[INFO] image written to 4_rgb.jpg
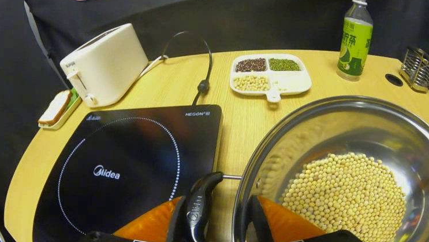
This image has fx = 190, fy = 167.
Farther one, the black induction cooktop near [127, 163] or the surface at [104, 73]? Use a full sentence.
Looking at the black induction cooktop near [127, 163] and the surface at [104, 73], the one further back is the surface at [104, 73].
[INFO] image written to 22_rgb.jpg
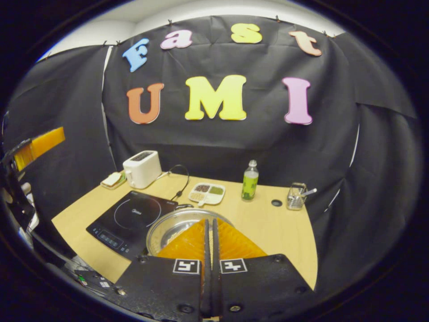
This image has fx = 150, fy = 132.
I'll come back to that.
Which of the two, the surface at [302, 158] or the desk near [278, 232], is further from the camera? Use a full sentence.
Between the surface at [302, 158] and the desk near [278, 232], the more distant from the lens is the surface at [302, 158].
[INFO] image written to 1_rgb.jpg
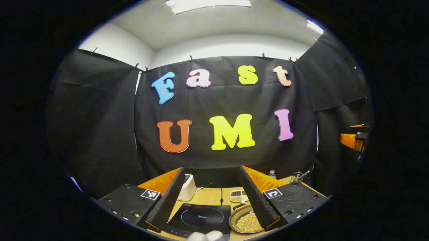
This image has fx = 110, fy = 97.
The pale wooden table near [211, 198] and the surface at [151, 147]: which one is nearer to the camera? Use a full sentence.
In the comparison between the pale wooden table near [211, 198] and the surface at [151, 147], the closer to the camera is the pale wooden table near [211, 198].
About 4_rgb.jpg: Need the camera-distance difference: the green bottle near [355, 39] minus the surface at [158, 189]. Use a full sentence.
The depth of the green bottle near [355, 39] minus the depth of the surface at [158, 189] comes out to 67 mm.
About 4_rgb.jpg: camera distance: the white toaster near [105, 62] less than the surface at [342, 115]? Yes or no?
no
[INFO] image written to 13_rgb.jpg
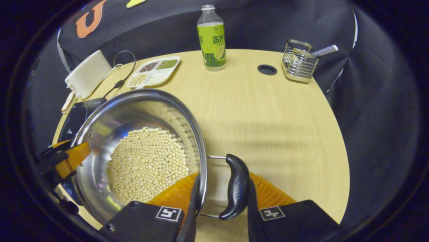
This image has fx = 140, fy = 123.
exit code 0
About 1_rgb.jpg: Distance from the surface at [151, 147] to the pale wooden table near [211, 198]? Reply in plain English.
Straight-line distance, the pale wooden table near [211, 198] to the surface at [151, 147]: 689 mm.
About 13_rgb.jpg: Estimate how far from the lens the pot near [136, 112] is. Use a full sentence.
The camera sees the pot near [136, 112] at a depth of 216 mm.
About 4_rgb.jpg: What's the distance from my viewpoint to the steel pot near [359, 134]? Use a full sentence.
From the lens, the steel pot near [359, 134] is about 178 mm away.
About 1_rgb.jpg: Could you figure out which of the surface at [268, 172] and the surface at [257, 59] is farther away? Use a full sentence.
As for the surface at [268, 172] and the surface at [257, 59], the farther away is the surface at [257, 59].
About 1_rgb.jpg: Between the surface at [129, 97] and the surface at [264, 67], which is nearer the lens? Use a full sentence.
Between the surface at [129, 97] and the surface at [264, 67], the nearer to the camera turns out to be the surface at [129, 97].
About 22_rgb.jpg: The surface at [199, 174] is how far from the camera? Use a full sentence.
The depth of the surface at [199, 174] is 947 mm.
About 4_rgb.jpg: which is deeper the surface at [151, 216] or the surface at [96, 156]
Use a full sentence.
Comparing the surface at [96, 156] and the surface at [151, 216], the more distant object is the surface at [96, 156].
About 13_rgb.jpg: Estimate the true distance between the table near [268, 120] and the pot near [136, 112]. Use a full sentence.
The distance separating the table near [268, 120] and the pot near [136, 112] is roughly 249 mm.
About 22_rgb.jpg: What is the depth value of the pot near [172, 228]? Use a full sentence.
As far as I can tell, the pot near [172, 228] is 431 mm from the camera.
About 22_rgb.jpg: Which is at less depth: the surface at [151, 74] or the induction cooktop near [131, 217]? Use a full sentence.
Of the surface at [151, 74] and the induction cooktop near [131, 217], the shallower in depth is the induction cooktop near [131, 217].
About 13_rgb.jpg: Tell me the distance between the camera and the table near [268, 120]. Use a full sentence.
The depth of the table near [268, 120] is 238 mm.
